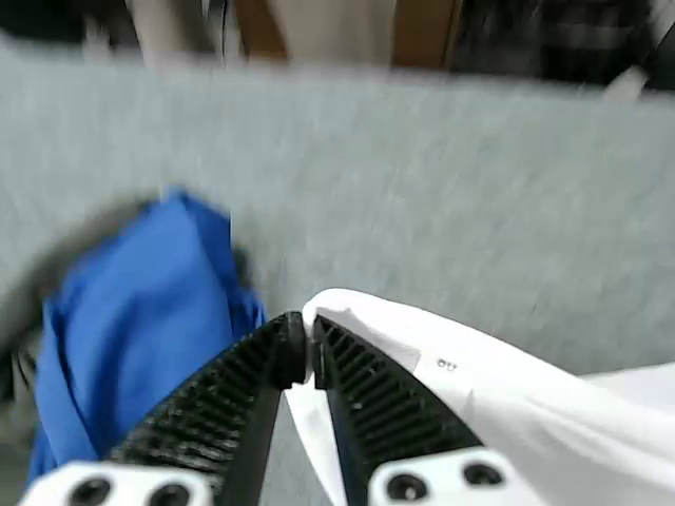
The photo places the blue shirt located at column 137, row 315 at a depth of thirty-two centimetres.
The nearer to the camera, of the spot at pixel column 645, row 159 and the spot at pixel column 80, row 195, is the spot at pixel column 645, row 159.
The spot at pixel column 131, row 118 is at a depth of fifty centimetres.
